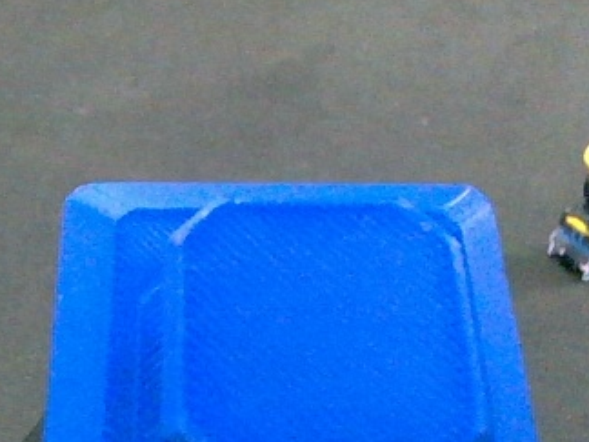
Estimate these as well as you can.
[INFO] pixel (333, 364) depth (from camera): 6.2 centimetres
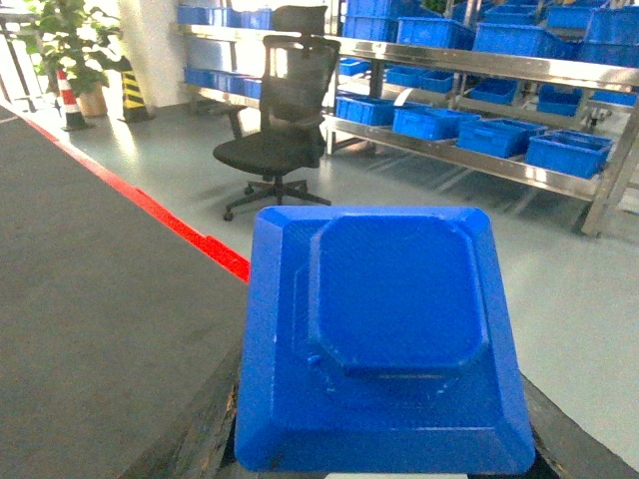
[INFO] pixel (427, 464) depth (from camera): 6.4 centimetres
